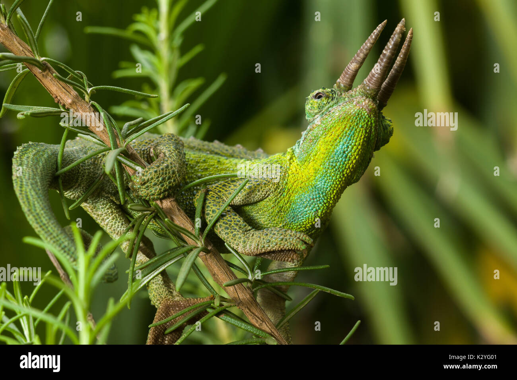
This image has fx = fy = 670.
**Question:** Report the point-to-point distance between the green leaf near column 306, row 285 and the green chameleon near column 261, row 202.
**Answer:** ~5.2cm

**Question:** Tell me how long the green leaf near column 306, row 285 is, end to end.
**Answer:** ~2.8cm

**Question:** Which of the green leaf near column 306, row 285 or the green chameleon near column 261, row 202 is the shorter distance from the camera?
**Answer:** the green leaf

